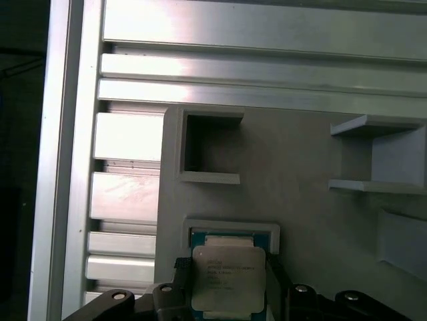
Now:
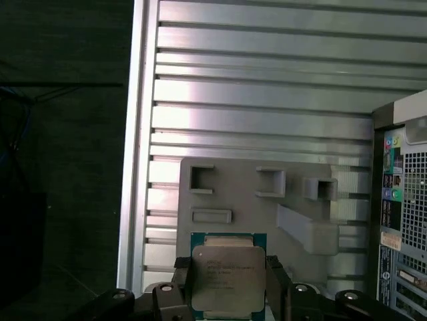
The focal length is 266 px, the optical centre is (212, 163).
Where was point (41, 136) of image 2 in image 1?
[14, 119]
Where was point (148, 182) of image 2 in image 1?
[95, 159]
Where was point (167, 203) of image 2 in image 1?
[135, 204]
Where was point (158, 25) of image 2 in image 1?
out of view
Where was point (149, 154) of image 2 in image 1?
[98, 98]
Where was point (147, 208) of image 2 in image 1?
[90, 213]
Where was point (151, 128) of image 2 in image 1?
[102, 43]
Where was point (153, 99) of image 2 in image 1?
out of view
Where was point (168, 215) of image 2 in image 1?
[135, 228]
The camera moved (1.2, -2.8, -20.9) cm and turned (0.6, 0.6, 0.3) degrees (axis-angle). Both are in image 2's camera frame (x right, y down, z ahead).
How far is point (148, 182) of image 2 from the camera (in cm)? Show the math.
Same point in image 1: (95, 159)
Lens distortion: small
Without the rotation = (95, 159) rotated by (-0.6, -0.6, -0.3) degrees = (92, 162)
Parallax in x = 92 - 148 = -56 px
Pixels from centre = 92 - 212 = -120 px
Depth = (focal length * move right - pixels from centre * move ahead) / parallax = (266 * 1.2 - (-120) * (-20.9)) / (-56) = (319.2 - 2508) / (-56) = -2188.8 / (-56) = 39.1 cm
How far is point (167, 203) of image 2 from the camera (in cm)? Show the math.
Same point in image 1: (135, 204)
Lens distortion: small
Without the rotation = (135, 204) rotated by (-0.6, -0.6, -0.3) degrees = (132, 207)
Parallax in x = 132 - 167 = -35 px
Pixels from centre = 132 - 212 = -80 px
Depth = (focal length * move right - pixels from centre * move ahead) / parallax = (266 * 1.2 - (-80) * (-20.9)) / (-35) = (319.2 - 1672) / (-35) = -1352.8 / (-35) = 38.7 cm
